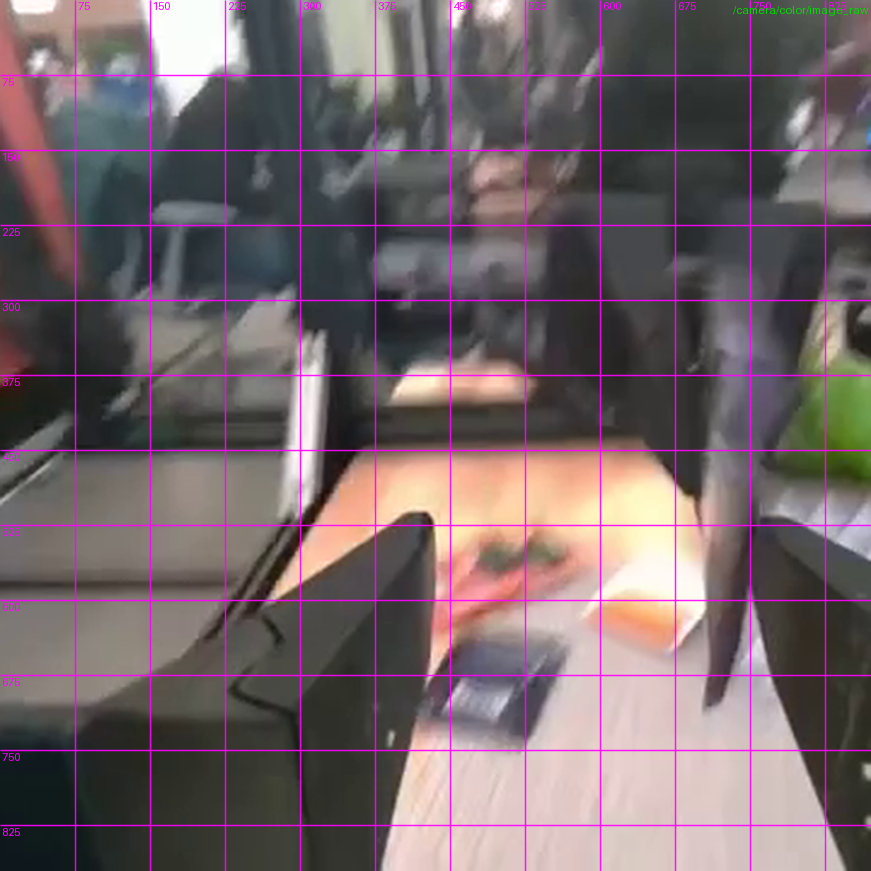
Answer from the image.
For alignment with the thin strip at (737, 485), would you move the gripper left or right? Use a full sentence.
To reach the thin strip at (737, 485), the hand has to go right.

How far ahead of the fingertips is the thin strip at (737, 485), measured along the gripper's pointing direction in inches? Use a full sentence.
The fingertips would draw level with the thin strip at (737, 485) after a forward move of 2.0 in.

